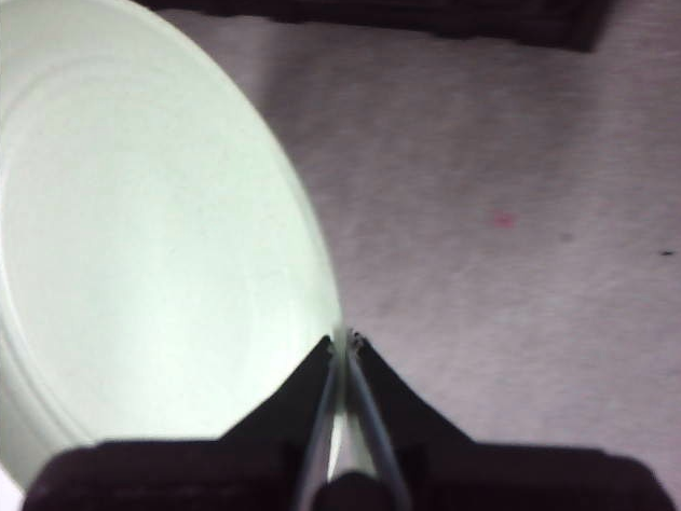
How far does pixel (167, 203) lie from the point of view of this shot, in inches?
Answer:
6.2 inches or so.
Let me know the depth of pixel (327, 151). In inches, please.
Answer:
13.1 inches.
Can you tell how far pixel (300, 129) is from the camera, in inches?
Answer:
Pixel (300, 129) sits about 13.3 inches away.
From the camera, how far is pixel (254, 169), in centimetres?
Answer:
The camera is 14.6 centimetres from pixel (254, 169).
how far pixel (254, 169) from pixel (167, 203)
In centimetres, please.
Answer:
About 3.3 centimetres apart.
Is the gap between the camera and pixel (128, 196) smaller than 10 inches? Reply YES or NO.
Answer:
YES
